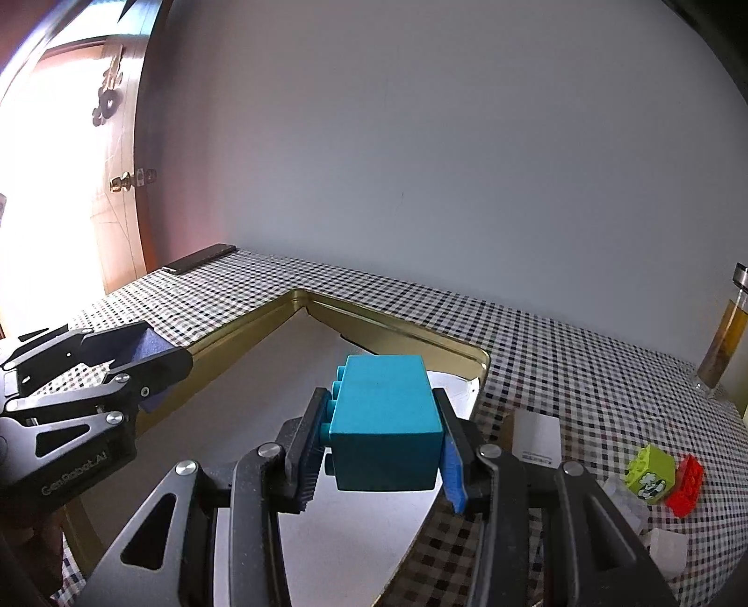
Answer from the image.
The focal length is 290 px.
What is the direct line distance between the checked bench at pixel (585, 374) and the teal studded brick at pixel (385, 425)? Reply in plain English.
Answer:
A string stretched from the checked bench to the teal studded brick would measure 30.4 cm.
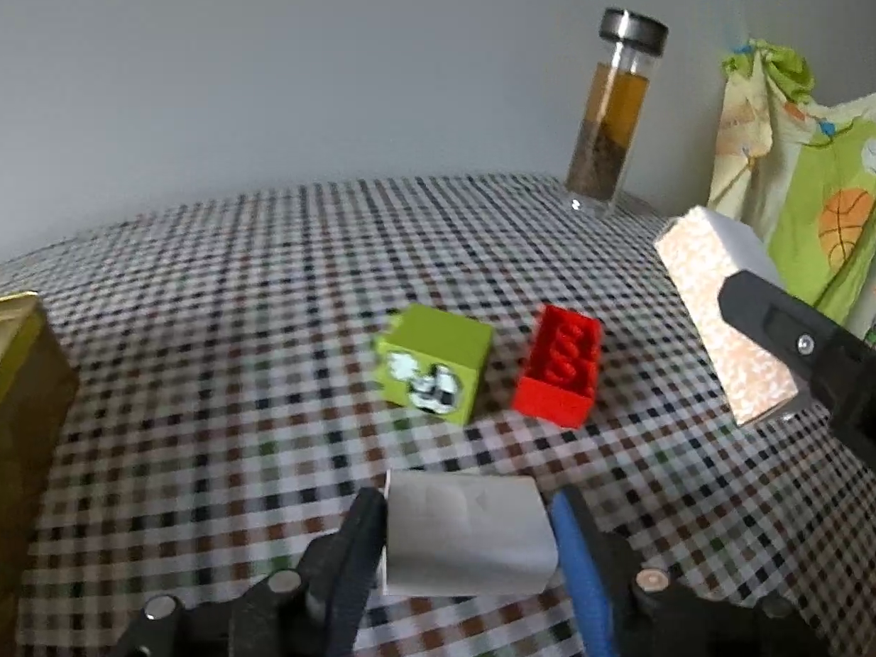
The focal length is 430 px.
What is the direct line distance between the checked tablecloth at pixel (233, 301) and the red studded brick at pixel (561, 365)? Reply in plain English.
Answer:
A string stretched from the checked tablecloth to the red studded brick would measure 18.0 cm.
